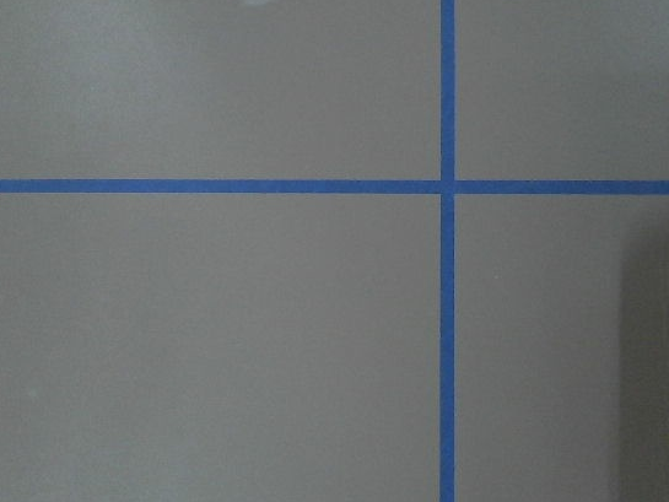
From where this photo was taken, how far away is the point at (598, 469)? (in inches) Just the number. 15.2
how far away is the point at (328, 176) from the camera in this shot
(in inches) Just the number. 16.4
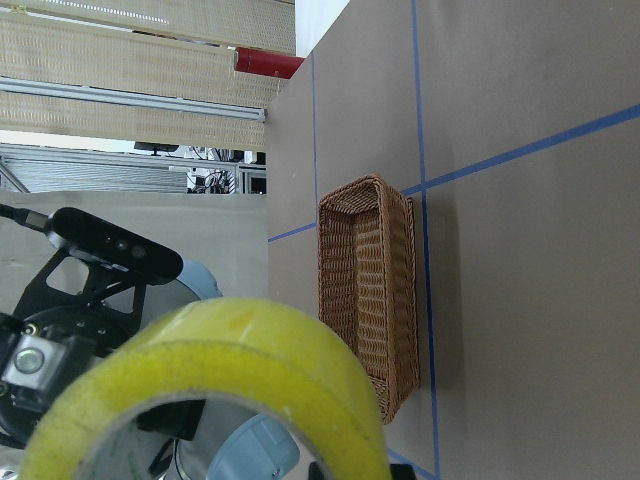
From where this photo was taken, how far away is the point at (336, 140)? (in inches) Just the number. 36.5
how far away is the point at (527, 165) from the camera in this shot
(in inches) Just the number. 18.8
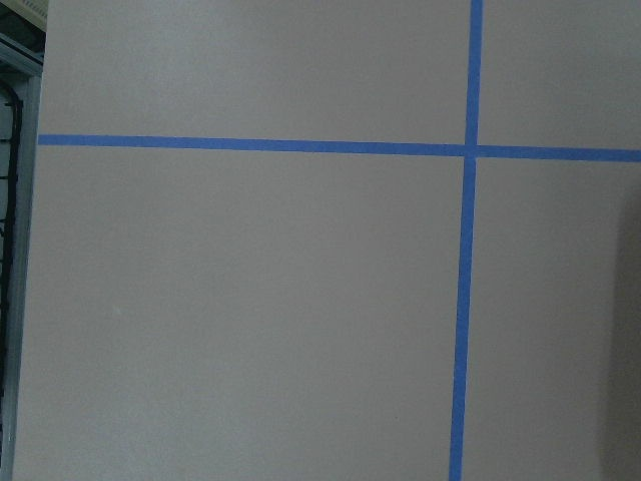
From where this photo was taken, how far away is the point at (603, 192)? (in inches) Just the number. 14.7
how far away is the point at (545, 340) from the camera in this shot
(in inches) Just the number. 14.8
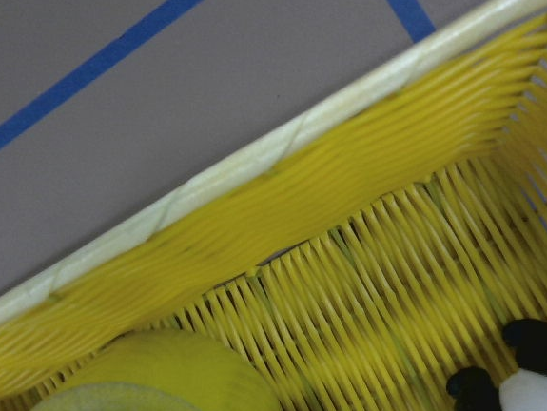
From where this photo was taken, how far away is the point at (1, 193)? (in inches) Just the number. 8.6
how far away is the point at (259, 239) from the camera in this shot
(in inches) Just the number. 6.8
